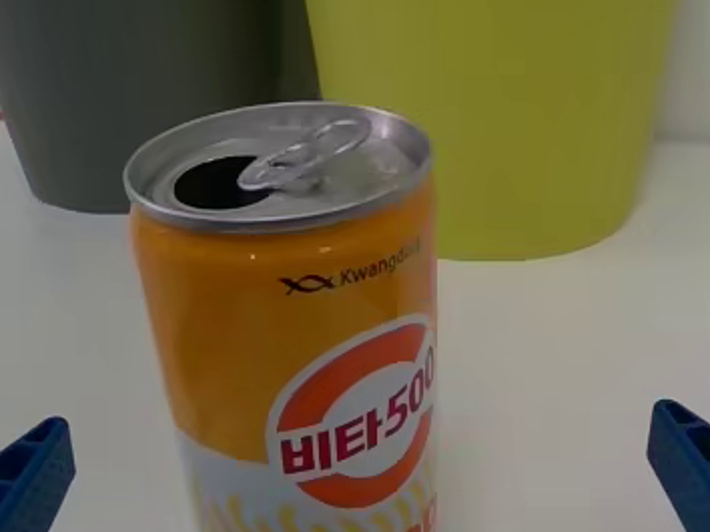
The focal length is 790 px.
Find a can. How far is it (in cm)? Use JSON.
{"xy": [289, 294], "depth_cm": 11.4}
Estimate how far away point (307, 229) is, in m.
0.111
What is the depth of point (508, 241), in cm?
35.7
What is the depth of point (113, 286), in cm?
36.1
